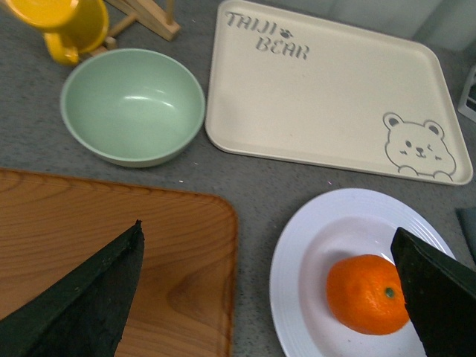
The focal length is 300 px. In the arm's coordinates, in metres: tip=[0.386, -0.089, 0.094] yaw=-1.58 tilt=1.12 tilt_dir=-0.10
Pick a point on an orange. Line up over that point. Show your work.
Orange: pixel (366, 300)
Going straight down, the gripper lands at: (202, 323)
Error right in the image: about 0.132 m
Error up in the image: about 0.014 m
Image right, in the arm's axes = (cos(yaw), sin(yaw)) = (cos(-1.58), sin(-1.58)) = (-0.009, -1.000)
Image up, in the arm's axes = (-sin(yaw), cos(yaw)) = (1.000, -0.009)
Move = error right * image right + error up * image up = 0.132 * (-0.009, -1.000) + 0.014 * (1.000, -0.009) = (0.013, -0.132) m
Target = tip + move = (0.386, -0.089) + (0.013, -0.132) = (0.399, -0.221) m
Distance to move = sqrt(0.013^2 + (-0.132)^2) = 0.133 m
Lined up before moving (within 0.02 m)? 0.133 >= 0.02, so no
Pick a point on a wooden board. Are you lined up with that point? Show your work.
Wooden board: pixel (58, 219)
Going straight down, the gripper lands at: (202, 323)
Error right in the image: about -0.142 m
Error up in the image: about 0.081 m
Image right, in the arm's axes = (cos(yaw), sin(yaw)) = (cos(-1.58), sin(-1.58)) = (-0.009, -1.000)
Image up, in the arm's axes = (-sin(yaw), cos(yaw)) = (1.000, -0.009)
Move = error right * image right + error up * image up = -0.142 * (-0.009, -1.000) + 0.081 * (1.000, -0.009) = (0.082, 0.141) m
Target = tip + move = (0.386, -0.089) + (0.082, 0.141) = (0.468, 0.052) m
Distance to move = sqrt(0.082^2 + 0.141^2) = 0.163 m
Lined up (within 0.02 m)? 0.163 >= 0.02, so no
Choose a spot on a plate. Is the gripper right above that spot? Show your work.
Plate: pixel (347, 222)
Going straight down, the gripper lands at: (202, 323)
Error right in the image: about 0.149 m
Error up in the image: about 0.102 m
Image right, in the arm's axes = (cos(yaw), sin(yaw)) = (cos(-1.58), sin(-1.58)) = (-0.009, -1.000)
Image up, in the arm's axes = (-sin(yaw), cos(yaw)) = (1.000, -0.009)
Move = error right * image right + error up * image up = 0.149 * (-0.009, -1.000) + 0.102 * (1.000, -0.009) = (0.101, -0.150) m
Target = tip + move = (0.386, -0.089) + (0.101, -0.150) = (0.487, -0.239) m
Distance to move = sqrt(0.101^2 + (-0.150)^2) = 0.181 m
Lined up (within 0.02 m)? 0.181 >= 0.02, so no
